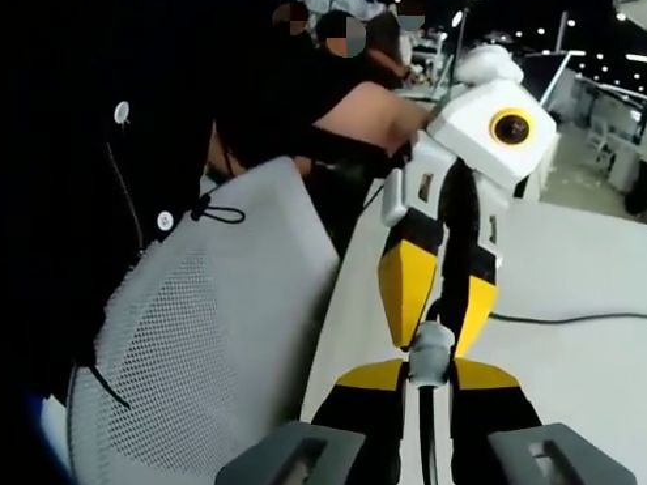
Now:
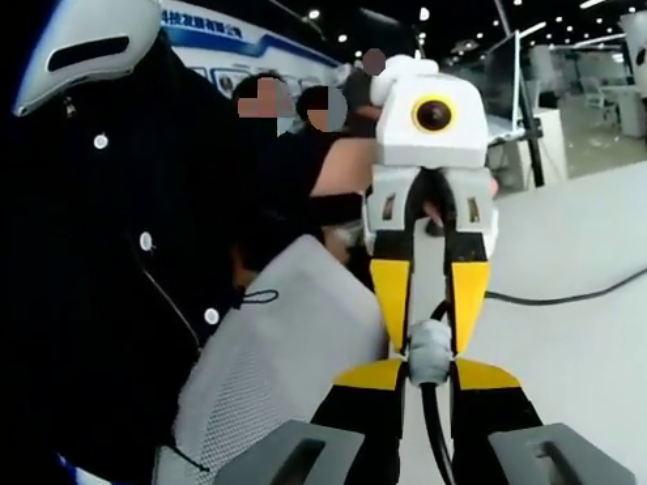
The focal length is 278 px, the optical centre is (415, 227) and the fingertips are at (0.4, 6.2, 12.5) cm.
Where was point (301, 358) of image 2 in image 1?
[245, 291]
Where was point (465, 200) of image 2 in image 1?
[488, 216]
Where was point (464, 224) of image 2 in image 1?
[484, 240]
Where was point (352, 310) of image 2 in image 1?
[308, 253]
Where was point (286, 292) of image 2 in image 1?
[251, 215]
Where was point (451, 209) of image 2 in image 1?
[476, 219]
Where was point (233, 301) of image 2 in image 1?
[193, 210]
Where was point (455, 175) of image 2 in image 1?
[485, 185]
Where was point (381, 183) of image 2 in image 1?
[421, 155]
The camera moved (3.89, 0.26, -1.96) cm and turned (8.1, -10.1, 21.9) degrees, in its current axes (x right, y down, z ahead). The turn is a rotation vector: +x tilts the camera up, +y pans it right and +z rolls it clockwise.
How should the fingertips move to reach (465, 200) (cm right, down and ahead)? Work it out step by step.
Match in image 1: (488, 216)
Lens distortion: small
Without the rotation = (488, 216) rotated by (-8.1, 10.1, -21.9) degrees = (540, 217)
Disparity in x = 540 - 465 = 75 px
Pixels from centre = 540 - 415 = 125 px
Depth = (focal length × move right - pixels from centre × move ahead) / disparity = (278 × 3.89 - 125 × (-1.96)) / 75 = (1081.42 - (-245)) / 75 = 1326.42 / 75 = 17.7 cm
Right of the camera = (x - centre x) × depth / focal length = (465 - 415) × 17.7 / 278 = 3.2 cm
Down from the camera = (y - centre y) × depth / focal length = (200 - 227) × 17.7 / 278 = -1.7 cm
Offset = (right, down, depth) - fingertips = (3.2, -1.7, 17.7) - (0.4, 6.2, 12.5) = (2.8, -7.9, 5.2) cm
Between the fingers? no
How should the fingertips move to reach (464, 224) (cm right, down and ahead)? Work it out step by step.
Match in image 1: (484, 240)
Lens distortion: small
Without the rotation = (484, 240) rotated by (-8.1, 10.1, -21.9) degrees = (546, 242)
Disparity in x = 546 - 464 = 82 px
Pixels from centre = 546 - 415 = 131 px
Depth = (focal length × move right - pixels from centre × move ahead) / disparity = (278 × 3.89 - 131 × (-1.96)) / 82 = (1081.42 - (-256.76)) / 82 = 1338.18 / 82 = 16.3 cm
Right of the camera = (x - centre x) × depth / focal length = (464 - 415) × 16.3 / 278 = 2.9 cm
Down from the camera = (y - centre y) × depth / focal length = (224 - 227) × 16.3 / 278 = -0.2 cm
Offset = (right, down, depth) - fingertips = (2.9, -0.2, 16.3) - (0.4, 6.2, 12.5) = (2.5, -6.4, 3.8) cm
Between the fingers? no
